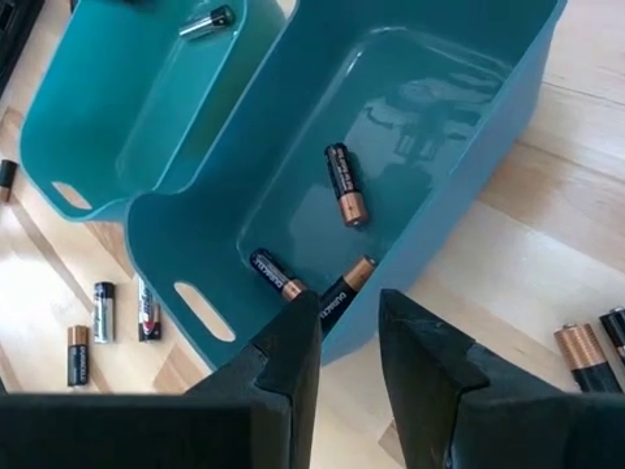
1. If you extend the line from the Duracell battery seen at <594, 377> through the dark battery seen at <336, 298> beyond the dark battery seen at <336, 298>, does it keep heading left or right horizontally?
left
2. Would a rightward sideways sweep of the gripper, in the camera's view, be the direction that could clip the Duracell battery seen at <594, 377>?
yes
